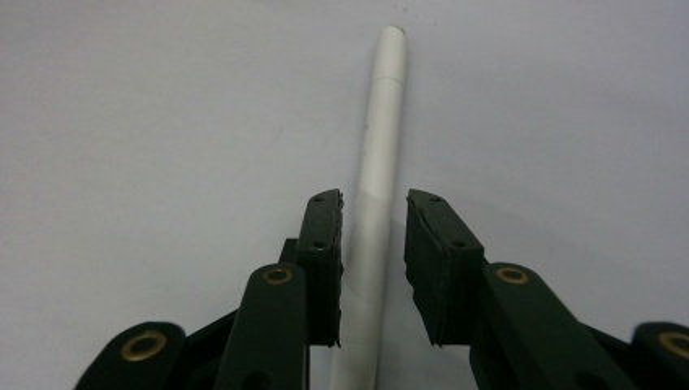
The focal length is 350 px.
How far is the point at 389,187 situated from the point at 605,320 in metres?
0.08

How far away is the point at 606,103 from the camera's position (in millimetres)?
136

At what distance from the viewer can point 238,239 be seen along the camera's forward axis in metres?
0.12

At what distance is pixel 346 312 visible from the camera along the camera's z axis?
88 millimetres

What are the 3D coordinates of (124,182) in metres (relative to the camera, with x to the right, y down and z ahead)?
(-0.082, -0.004, 0.131)

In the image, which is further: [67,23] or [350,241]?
[67,23]

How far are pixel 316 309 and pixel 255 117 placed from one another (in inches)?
3.57

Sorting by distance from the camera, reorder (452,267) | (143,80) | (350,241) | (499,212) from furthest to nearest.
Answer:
(143,80) > (499,212) > (350,241) > (452,267)

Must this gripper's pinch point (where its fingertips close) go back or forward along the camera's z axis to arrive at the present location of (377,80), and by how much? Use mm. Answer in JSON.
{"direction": "forward", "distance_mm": 18}

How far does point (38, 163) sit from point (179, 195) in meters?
0.06

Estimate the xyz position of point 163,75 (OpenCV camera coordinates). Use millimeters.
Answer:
(-76, -50, 148)

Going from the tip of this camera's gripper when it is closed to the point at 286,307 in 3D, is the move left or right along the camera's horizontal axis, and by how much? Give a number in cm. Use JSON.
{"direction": "left", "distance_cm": 1.8}

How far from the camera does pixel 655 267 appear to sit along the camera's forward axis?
0.371ft

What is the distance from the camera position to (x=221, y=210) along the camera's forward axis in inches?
4.94

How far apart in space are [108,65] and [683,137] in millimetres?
231

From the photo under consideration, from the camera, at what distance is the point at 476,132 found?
133 millimetres

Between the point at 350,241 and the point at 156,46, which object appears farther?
the point at 156,46

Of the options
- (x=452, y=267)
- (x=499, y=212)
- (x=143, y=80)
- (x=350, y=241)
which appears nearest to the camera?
(x=452, y=267)

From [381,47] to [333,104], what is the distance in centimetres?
2.8

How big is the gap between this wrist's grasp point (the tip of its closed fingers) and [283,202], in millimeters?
33

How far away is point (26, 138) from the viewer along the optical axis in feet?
0.46

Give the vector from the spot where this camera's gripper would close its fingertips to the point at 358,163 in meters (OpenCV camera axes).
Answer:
(-0.004, -0.018, 0.018)

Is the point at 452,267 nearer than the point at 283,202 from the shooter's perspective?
Yes

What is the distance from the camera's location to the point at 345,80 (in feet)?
0.47

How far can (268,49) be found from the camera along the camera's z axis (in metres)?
0.15

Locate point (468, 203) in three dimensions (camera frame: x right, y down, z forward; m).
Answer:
(0.044, 0.003, 0.123)

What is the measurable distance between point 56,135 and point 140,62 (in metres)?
0.04
